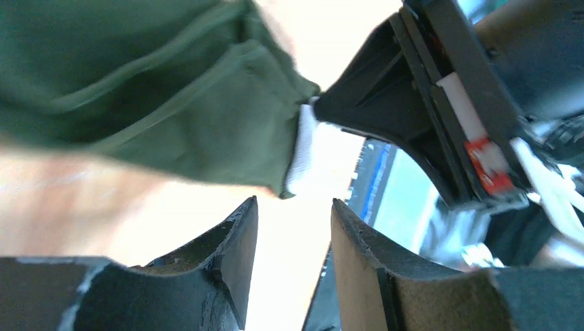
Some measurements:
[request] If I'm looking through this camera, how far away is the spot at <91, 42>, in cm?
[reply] 11.1 centimetres
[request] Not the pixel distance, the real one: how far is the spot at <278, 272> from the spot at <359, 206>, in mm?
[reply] 151 millimetres
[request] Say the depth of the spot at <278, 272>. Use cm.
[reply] 26.7 centimetres
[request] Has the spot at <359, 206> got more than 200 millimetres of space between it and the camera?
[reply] Yep
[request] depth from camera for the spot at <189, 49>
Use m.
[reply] 0.139 metres
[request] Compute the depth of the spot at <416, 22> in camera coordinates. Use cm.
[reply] 13.7 centimetres
